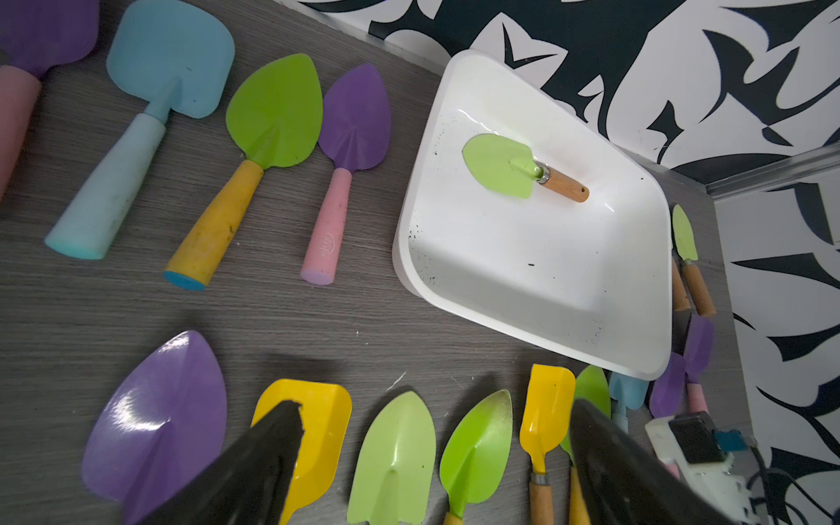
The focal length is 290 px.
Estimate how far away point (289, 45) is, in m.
0.287
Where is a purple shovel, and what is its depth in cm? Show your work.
Position in the image: (354, 139)
Edges: (338, 256), (364, 64)
Span in the image = sqrt((364 - 338)^2 + (256 - 64)^2) = 194 px
Real span ≈ 19.2 cm
Distance = focal length * real span / span in the image = 290 * 19.2 / 194 = 28.7 cm
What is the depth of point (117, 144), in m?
0.202
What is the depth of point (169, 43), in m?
0.229
